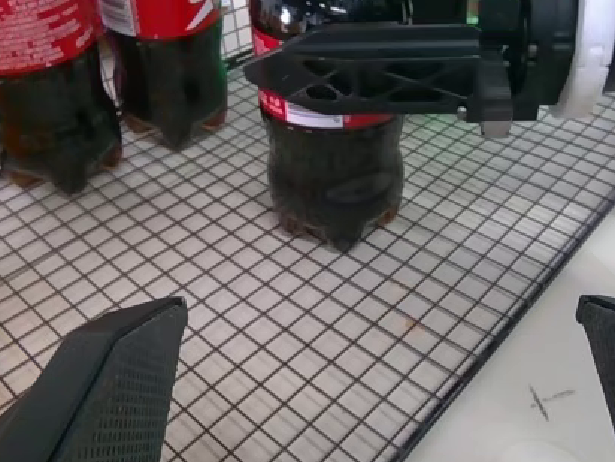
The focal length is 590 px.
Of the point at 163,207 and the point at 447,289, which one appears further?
the point at 163,207

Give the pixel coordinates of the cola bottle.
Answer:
[333, 121]

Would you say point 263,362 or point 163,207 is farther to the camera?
point 163,207

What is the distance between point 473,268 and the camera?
0.870 ft

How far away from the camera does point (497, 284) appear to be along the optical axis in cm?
25.7

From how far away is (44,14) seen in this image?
0.247m

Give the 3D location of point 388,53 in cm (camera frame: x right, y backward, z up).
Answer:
(2.4, -17.7, 5.3)

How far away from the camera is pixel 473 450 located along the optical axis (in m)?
0.198

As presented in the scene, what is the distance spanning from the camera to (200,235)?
28.6 centimetres

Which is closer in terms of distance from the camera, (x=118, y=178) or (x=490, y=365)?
(x=490, y=365)

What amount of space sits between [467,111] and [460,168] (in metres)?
0.148

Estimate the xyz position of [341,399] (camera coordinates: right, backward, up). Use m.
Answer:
(0.012, -0.216, -0.063)

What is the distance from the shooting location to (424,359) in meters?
0.228

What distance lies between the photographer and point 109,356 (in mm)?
74

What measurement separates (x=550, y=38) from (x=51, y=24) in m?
0.196

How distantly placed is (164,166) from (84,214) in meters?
0.052

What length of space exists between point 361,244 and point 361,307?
0.130ft

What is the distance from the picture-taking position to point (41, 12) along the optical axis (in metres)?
0.246
